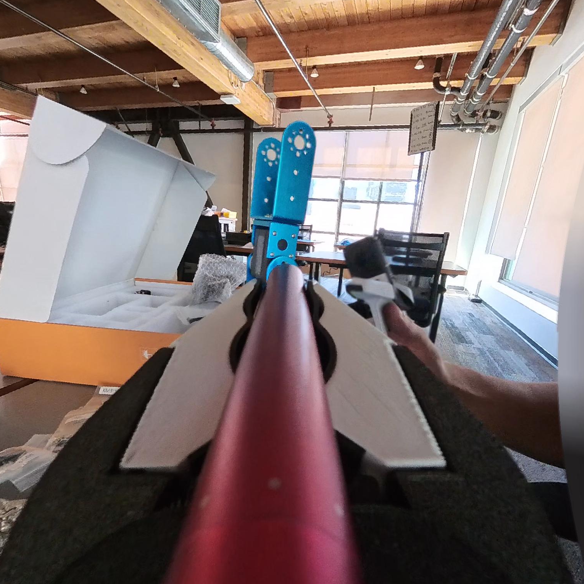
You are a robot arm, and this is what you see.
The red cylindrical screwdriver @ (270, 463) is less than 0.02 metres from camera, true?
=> nope
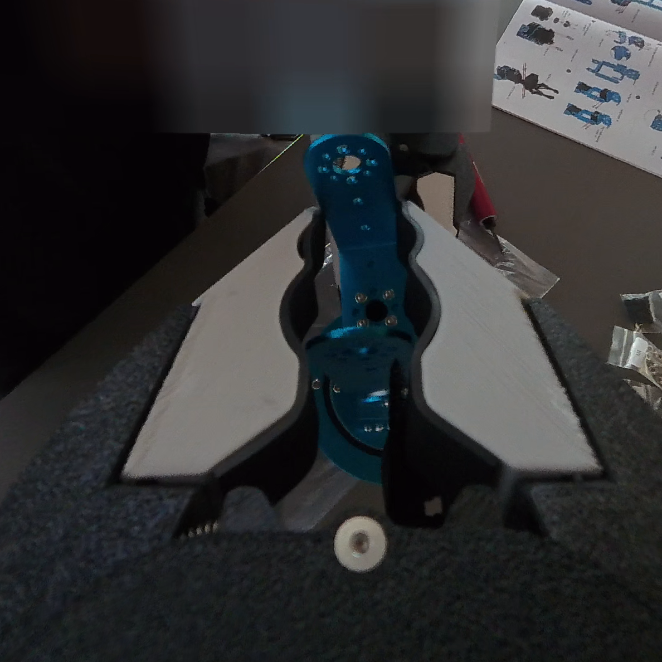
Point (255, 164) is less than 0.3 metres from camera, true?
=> nope
